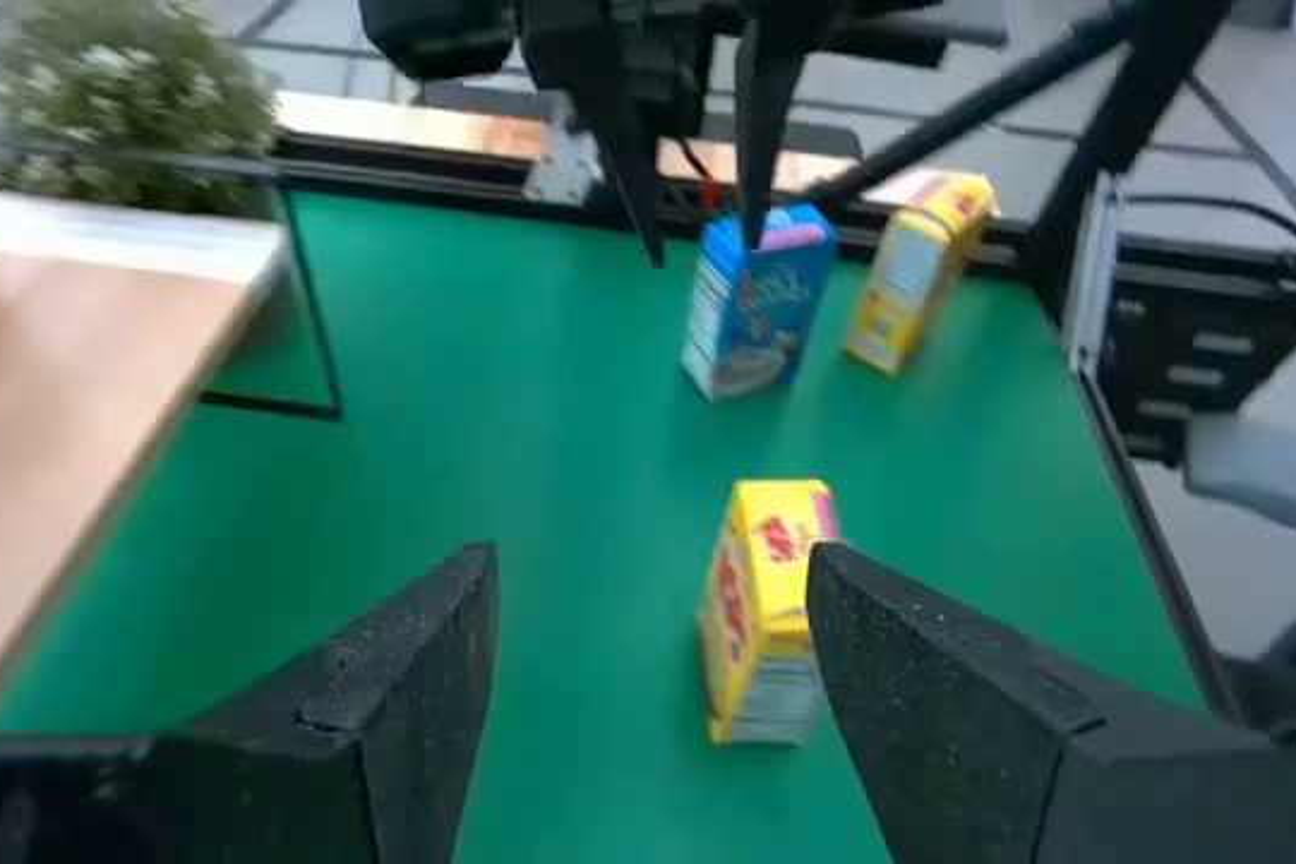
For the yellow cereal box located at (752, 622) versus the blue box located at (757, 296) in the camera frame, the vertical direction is down.
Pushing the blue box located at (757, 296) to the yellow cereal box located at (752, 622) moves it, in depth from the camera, closer
